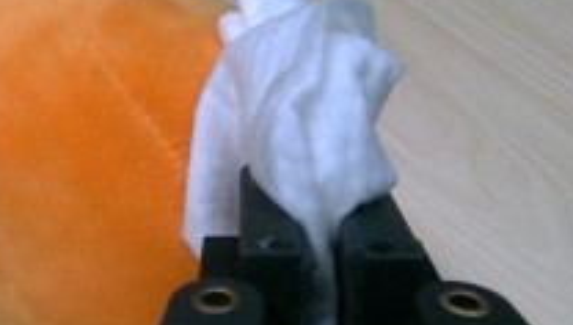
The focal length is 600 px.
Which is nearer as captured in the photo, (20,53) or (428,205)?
(20,53)

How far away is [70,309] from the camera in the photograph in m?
0.099

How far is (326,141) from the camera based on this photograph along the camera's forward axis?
0.090 m

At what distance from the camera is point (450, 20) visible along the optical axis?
27.7cm

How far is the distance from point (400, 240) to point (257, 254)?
0.019 metres

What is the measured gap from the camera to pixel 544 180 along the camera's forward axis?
0.223 meters

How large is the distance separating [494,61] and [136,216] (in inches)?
8.07

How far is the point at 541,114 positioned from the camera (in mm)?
242

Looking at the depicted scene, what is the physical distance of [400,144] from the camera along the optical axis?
0.236 m

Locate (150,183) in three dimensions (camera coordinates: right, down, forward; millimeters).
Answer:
(-22, 3, 97)

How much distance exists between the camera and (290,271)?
0.076 metres

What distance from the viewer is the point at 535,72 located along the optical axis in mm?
255

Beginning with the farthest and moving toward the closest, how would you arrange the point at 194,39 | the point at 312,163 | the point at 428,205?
the point at 428,205 > the point at 194,39 > the point at 312,163

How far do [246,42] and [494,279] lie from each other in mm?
136

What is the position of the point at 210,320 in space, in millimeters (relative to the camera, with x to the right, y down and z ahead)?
(-8, 17, 65)

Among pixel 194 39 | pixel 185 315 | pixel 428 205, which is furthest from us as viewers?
pixel 428 205

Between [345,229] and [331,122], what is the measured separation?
0.017 metres

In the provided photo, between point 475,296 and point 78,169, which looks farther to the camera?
point 78,169

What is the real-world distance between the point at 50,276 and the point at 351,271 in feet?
0.172

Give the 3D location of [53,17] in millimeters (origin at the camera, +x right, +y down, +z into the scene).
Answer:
(-40, -25, 101)

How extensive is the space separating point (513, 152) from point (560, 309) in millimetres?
63

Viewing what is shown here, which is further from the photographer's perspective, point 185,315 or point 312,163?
point 312,163

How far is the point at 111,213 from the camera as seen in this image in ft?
0.316
